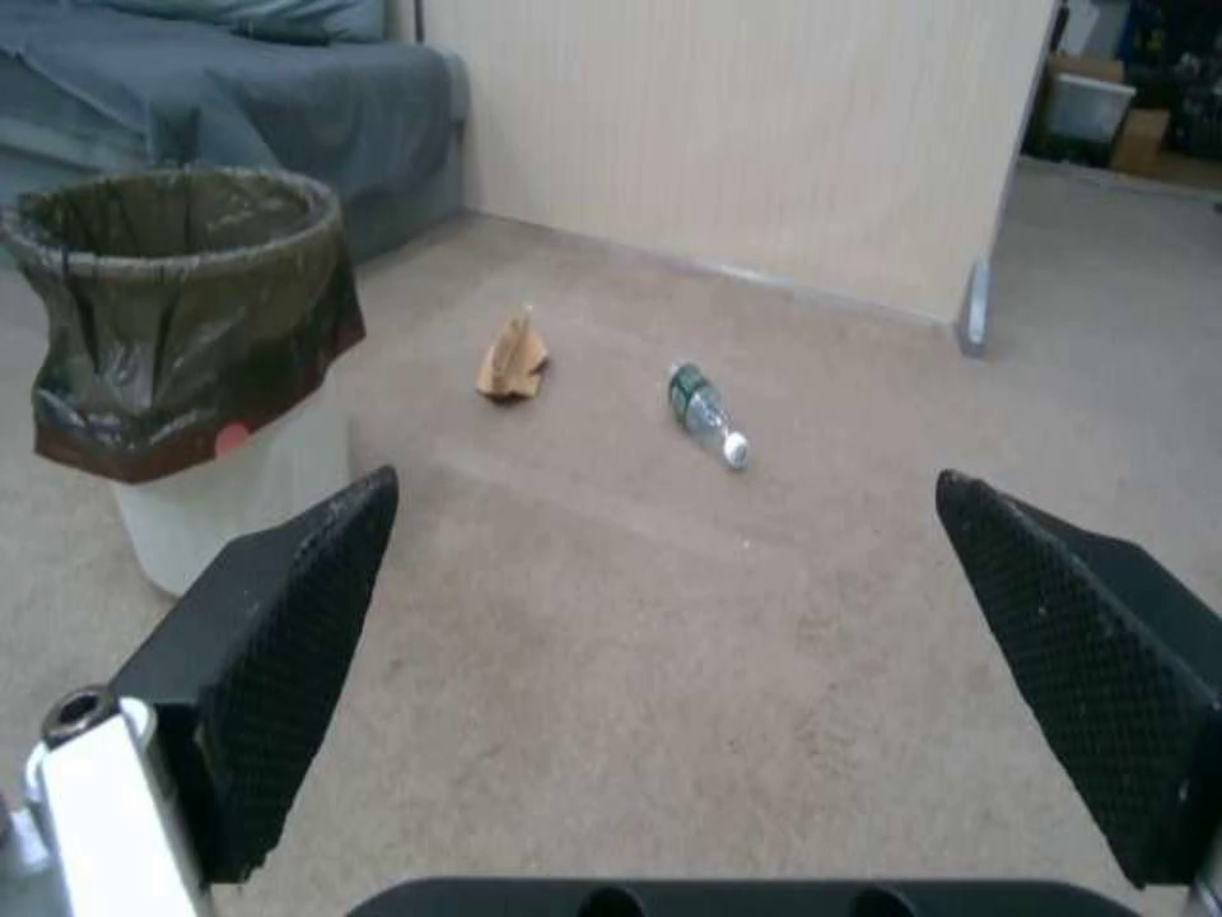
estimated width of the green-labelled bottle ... 59 mm
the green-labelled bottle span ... 153 mm
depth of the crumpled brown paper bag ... 953 mm
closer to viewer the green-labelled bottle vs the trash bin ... The trash bin
